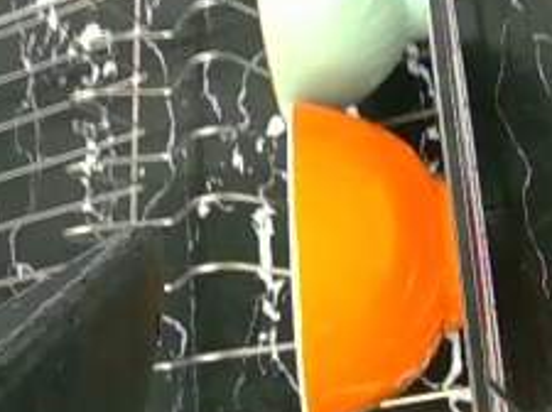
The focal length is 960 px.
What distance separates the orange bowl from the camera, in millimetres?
Roughly 307 millimeters from the viewpoint.
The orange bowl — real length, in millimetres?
95 millimeters.
